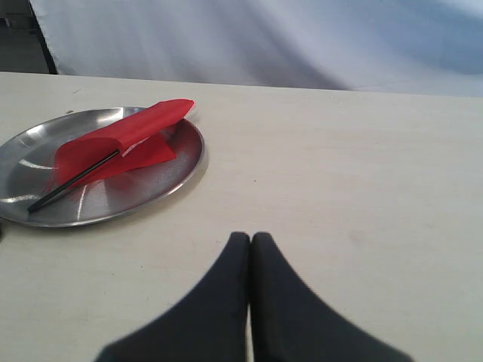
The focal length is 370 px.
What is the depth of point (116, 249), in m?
0.36
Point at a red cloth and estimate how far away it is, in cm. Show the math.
Location: (134, 135)
Endpoints: (118, 120), (132, 168)
Apparent size = sqrt((132 - 118)^2 + (168 - 120)^2) = 50 px
True size: about 6.9 cm
Depth = focal length * true size / apparent size = 370 * 6.9 / 50 = 51.1 cm
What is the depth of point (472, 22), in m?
1.03
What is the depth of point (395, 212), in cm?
40.4
